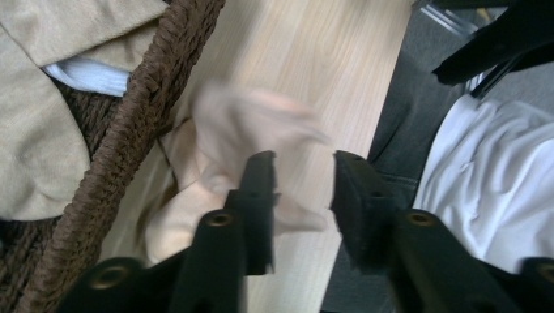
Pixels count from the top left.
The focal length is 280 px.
[request] Okay, pixel <325, 39> versus pixel <207, 25>: which one's closer to the camera?
[reply] pixel <207, 25>
[request] Okay, pixel <391, 209> versus pixel <342, 94>: which one's closer to the camera?
[reply] pixel <391, 209>
[request] Okay, pixel <183, 180> versus pixel <459, 107>: which one's closer to the camera?
[reply] pixel <183, 180>
